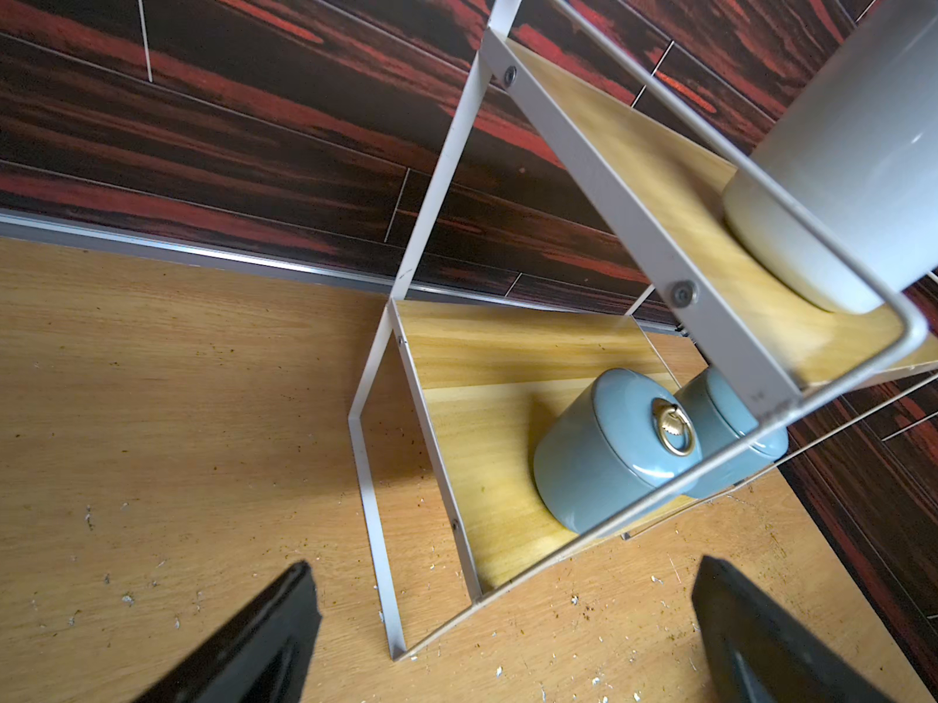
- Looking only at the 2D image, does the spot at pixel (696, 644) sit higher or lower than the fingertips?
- The spot at pixel (696, 644) is lower in the 2D image.
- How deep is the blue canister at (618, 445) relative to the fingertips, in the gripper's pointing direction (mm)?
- The blue canister at (618, 445) is 98 millimetres ahead.
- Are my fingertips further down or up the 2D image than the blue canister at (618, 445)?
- The fingertips are further down in the 2D image.
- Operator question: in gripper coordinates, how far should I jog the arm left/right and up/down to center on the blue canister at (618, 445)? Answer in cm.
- It's 5.9 centimetres right and 4.1 centimetres down.
